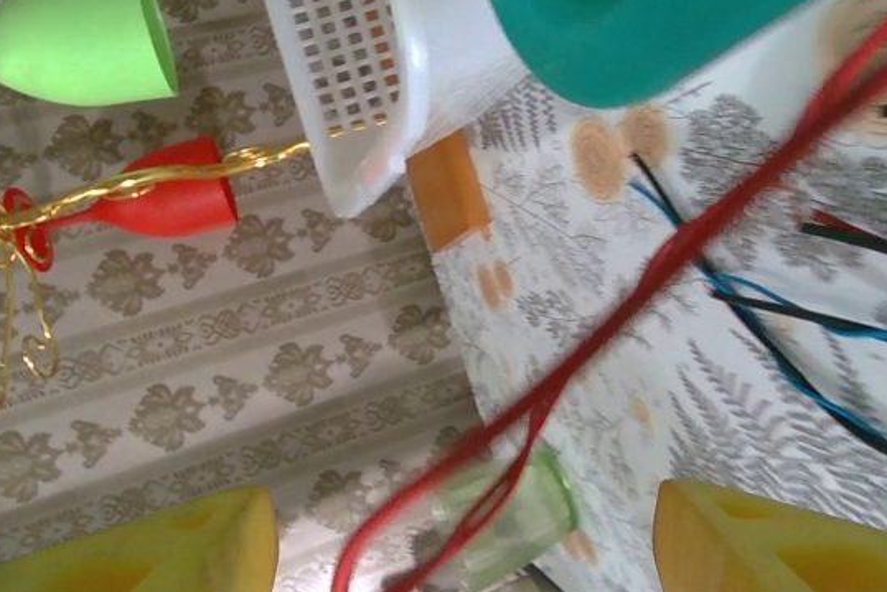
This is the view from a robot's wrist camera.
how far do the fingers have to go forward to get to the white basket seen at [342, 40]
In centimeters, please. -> 33.0 cm
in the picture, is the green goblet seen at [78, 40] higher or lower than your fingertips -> higher
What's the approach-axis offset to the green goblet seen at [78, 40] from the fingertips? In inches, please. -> 12.9 in
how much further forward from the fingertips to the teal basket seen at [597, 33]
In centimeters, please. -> 2.2 cm
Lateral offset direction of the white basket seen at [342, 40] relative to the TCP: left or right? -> left
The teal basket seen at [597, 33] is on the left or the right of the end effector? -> right
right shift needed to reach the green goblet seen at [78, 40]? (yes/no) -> no
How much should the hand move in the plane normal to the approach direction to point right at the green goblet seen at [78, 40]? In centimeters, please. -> 22.1 cm left; 3.7 cm up
